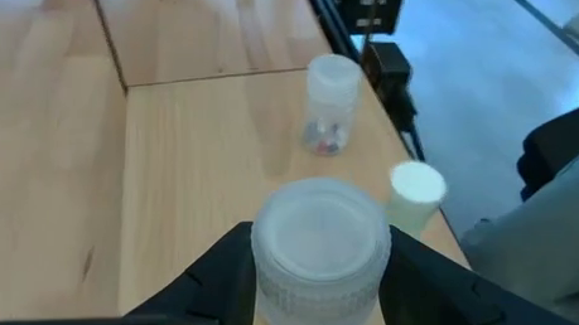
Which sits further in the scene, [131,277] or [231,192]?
[231,192]

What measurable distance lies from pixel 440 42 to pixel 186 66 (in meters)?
1.763

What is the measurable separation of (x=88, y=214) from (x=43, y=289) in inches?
2.40

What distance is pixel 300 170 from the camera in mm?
281

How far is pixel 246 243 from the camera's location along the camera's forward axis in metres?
0.094

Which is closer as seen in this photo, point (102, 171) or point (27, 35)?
point (102, 171)

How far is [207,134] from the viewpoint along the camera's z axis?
0.300 metres

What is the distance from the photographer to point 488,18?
2.115 metres

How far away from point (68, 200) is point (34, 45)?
23.4 centimetres

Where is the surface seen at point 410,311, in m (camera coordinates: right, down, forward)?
(0.024, 0.030, 0.081)

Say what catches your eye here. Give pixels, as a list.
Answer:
- clear bottle (329, 103)

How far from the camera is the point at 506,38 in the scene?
6.515 ft

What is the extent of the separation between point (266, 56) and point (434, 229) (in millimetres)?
281

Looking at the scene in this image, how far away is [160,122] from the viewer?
30.6 centimetres

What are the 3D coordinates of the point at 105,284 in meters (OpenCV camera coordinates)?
(-0.122, 0.081, 0.264)

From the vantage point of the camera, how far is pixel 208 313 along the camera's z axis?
0.062 meters

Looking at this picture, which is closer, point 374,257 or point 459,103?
point 374,257

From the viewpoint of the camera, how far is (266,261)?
9.1 cm
